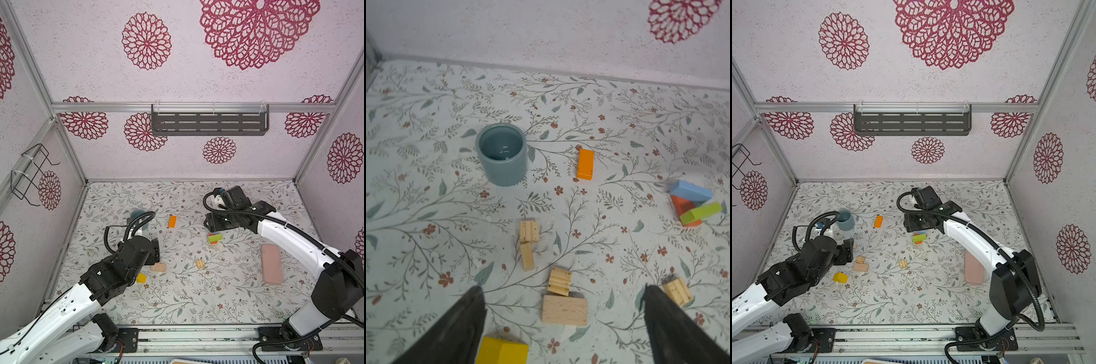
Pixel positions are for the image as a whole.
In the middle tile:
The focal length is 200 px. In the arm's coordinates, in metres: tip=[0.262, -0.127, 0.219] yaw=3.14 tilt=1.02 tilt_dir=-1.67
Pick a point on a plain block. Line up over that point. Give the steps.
Plain block: pixel (565, 310)
Going straight down, the gripper lands at: (540, 308)
Gap right in the image ~ 0.032 m
Gap up in the image ~ -0.003 m
Image right, in the arm's axes = (cos(yaw), sin(yaw)) = (cos(3.14), sin(3.14)) = (-1.000, 0.002)
Image up, in the arm's axes = (-sin(yaw), cos(yaw)) = (-0.002, -1.000)
Move = gap right * image right + gap up * image up = 0.032 * (-1.000, 0.002) + (-0.003) * (-0.002, -1.000) = (-0.032, 0.003) m
New position = tip + move = (0.262, -0.127) + (-0.032, 0.003) = (0.230, -0.124) m
Distance to move = sqrt((-0.032)**2 + 0.003**2) = 0.032 m
Already lined up (within 0.02 m)? 0.032 >= 0.02, so no
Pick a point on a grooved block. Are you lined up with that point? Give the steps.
Grooved block: pixel (559, 280)
Going straight down, the gripper lands at: (540, 308)
Gap right in the image ~ 0.023 m
Gap up in the image ~ 0.030 m
Image right, in the arm's axes = (cos(yaw), sin(yaw)) = (cos(3.14), sin(3.14)) = (-1.000, 0.002)
Image up, in the arm's axes = (-sin(yaw), cos(yaw)) = (-0.002, -1.000)
Move = gap right * image right + gap up * image up = 0.023 * (-1.000, 0.002) + 0.030 * (-0.002, -1.000) = (-0.023, -0.030) m
New position = tip + move = (0.262, -0.127) + (-0.023, -0.030) = (0.239, -0.157) m
Distance to move = sqrt((-0.023)**2 + (-0.030)**2) = 0.038 m
Lined up (within 0.02 m)? 0.038 >= 0.02, so no
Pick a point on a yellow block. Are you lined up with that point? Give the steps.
Yellow block: pixel (502, 351)
Going straight down, the gripper lands at: (540, 308)
Gap right in the image ~ -0.041 m
Gap up in the image ~ -0.038 m
Image right, in the arm's axes = (cos(yaw), sin(yaw)) = (cos(3.14), sin(3.14)) = (-1.000, 0.002)
Image up, in the arm's axes = (-sin(yaw), cos(yaw)) = (-0.002, -1.000)
Move = gap right * image right + gap up * image up = -0.041 * (-1.000, 0.002) + (-0.038) * (-0.002, -1.000) = (0.041, 0.038) m
New position = tip + move = (0.262, -0.127) + (0.041, 0.038) = (0.303, -0.089) m
Distance to move = sqrt(0.041**2 + 0.038**2) = 0.056 m
Lined up (within 0.02 m)? 0.056 >= 0.02, so no
